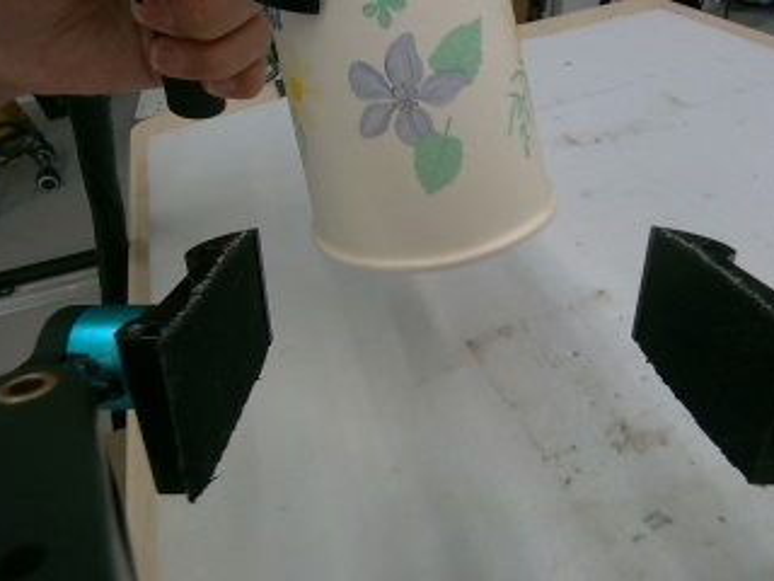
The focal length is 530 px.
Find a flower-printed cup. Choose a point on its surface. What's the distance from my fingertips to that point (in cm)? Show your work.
Where the fingertips would meet: pixel (452, 320), depth ≈ 11.2 cm
Flower-printed cup: pixel (431, 187), depth ≈ 12.4 cm
Forward = object depth − fingertip depth = 12.4 − 11.2 = 1.2 cm
Right of the fingertips ≈ -0.4 cm
Down from the fingertips ≈ -3.1 cm
Total distance = √(forward² + right² + down²) = √(1.2² + (-0.4)² + (-3.1)²) = 3.3 cm
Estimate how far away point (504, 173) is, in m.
0.126
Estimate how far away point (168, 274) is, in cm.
29.7
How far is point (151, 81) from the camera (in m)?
0.215
